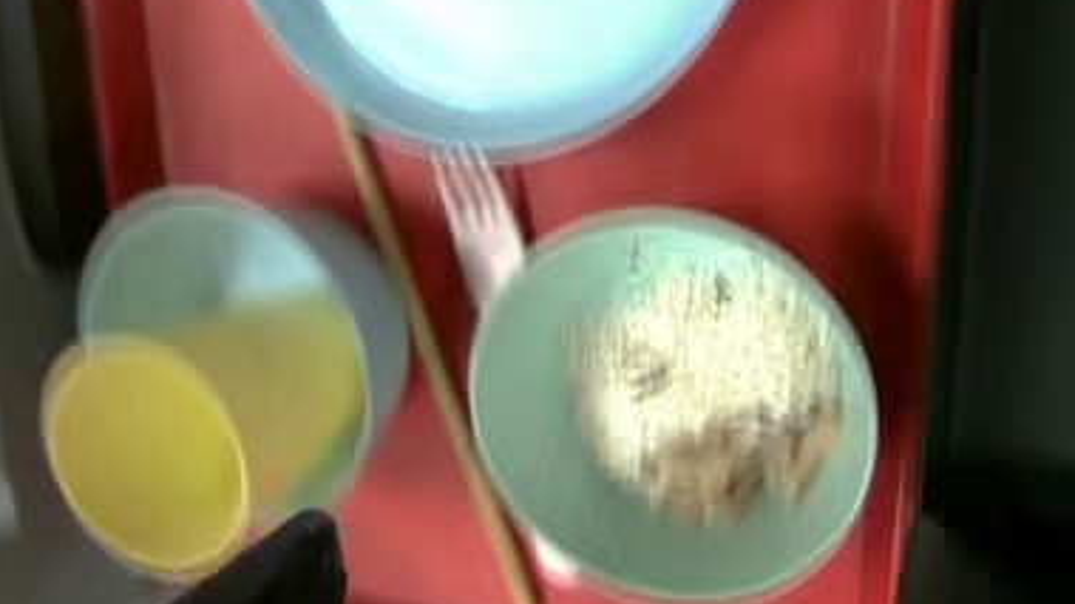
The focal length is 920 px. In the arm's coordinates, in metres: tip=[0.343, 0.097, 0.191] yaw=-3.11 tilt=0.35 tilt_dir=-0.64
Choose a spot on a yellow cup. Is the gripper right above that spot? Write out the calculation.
Yellow cup: pixel (202, 415)
Going straight down, the gripper lands at: (800, 198)
Error right in the image ~ -0.169 m
Error up in the image ~ -0.064 m
Image right, in the arm's axes = (cos(yaw), sin(yaw)) = (cos(-3.11), sin(-3.11)) = (-1.000, -0.032)
Image up, in the arm's axes = (-sin(yaw), cos(yaw)) = (0.032, -1.000)
Move = error right * image right + error up * image up = -0.169 * (-1.000, -0.032) + (-0.064) * (0.032, -1.000) = (0.167, 0.069) m
New position = tip + move = (0.343, 0.097) + (0.167, 0.069) = (0.510, 0.166) m
Distance to move = sqrt(0.167**2 + 0.069**2) = 0.181 m
Lined up (within 0.02 m)? 0.181 >= 0.02, so no
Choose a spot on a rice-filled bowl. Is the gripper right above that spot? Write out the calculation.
Rice-filled bowl: pixel (673, 418)
Going straight down, the gripper lands at: (800, 198)
Error right in the image ~ -0.037 m
Error up in the image ~ -0.074 m
Image right, in the arm's axes = (cos(yaw), sin(yaw)) = (cos(-3.11), sin(-3.11)) = (-1.000, -0.032)
Image up, in the arm's axes = (-sin(yaw), cos(yaw)) = (0.032, -1.000)
Move = error right * image right + error up * image up = -0.037 * (-1.000, -0.032) + (-0.074) * (0.032, -1.000) = (0.035, 0.075) m
New position = tip + move = (0.343, 0.097) + (0.035, 0.075) = (0.378, 0.172) m
Distance to move = sqrt(0.035**2 + 0.075**2) = 0.083 m
Lined up (within 0.02 m)? 0.083 >= 0.02, so no
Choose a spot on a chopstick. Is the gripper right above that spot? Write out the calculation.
Chopstick: pixel (503, 545)
Going straight down, the gripper lands at: (800, 198)
Error right in the image ~ -0.102 m
Error up in the image ~ -0.138 m
Image right, in the arm's axes = (cos(yaw), sin(yaw)) = (cos(-3.11), sin(-3.11)) = (-1.000, -0.032)
Image up, in the arm's axes = (-sin(yaw), cos(yaw)) = (0.032, -1.000)
Move = error right * image right + error up * image up = -0.102 * (-1.000, -0.032) + (-0.138) * (0.032, -1.000) = (0.098, 0.141) m
New position = tip + move = (0.343, 0.097) + (0.098, 0.141) = (0.441, 0.238) m
Distance to move = sqrt(0.098**2 + 0.141**2) = 0.172 m
Lined up (within 0.02 m)? 0.172 >= 0.02, so no
